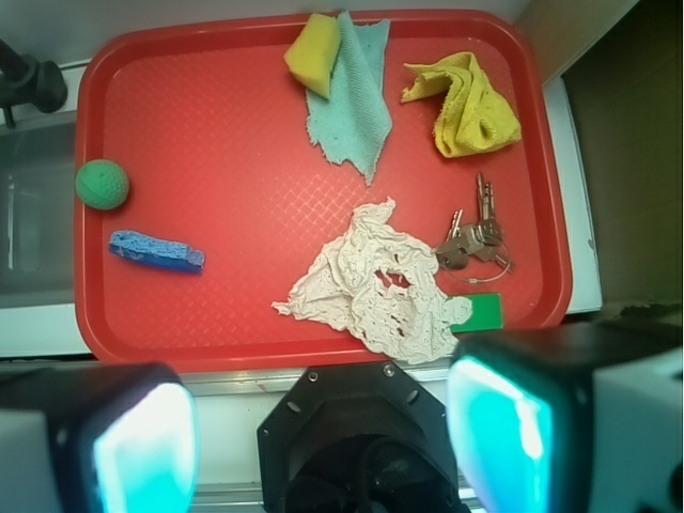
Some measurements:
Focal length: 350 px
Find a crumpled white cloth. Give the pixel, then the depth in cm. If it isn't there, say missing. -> [374, 283], 27.9 cm
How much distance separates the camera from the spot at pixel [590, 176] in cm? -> ~29.8 cm
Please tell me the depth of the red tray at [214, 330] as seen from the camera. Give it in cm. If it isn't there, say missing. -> ~28.3 cm
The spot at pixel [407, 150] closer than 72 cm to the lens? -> yes
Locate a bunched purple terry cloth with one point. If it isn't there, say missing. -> missing
